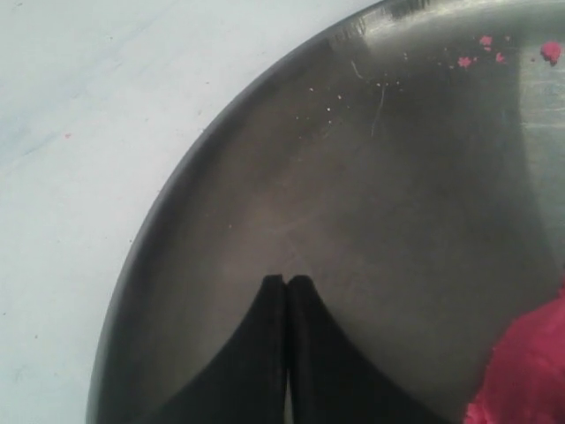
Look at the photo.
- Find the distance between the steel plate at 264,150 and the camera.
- 6 inches
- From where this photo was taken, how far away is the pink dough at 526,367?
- 4 inches
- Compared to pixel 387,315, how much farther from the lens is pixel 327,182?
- 1 inch
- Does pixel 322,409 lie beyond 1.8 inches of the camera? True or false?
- true
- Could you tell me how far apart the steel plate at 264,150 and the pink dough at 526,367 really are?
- 4 inches
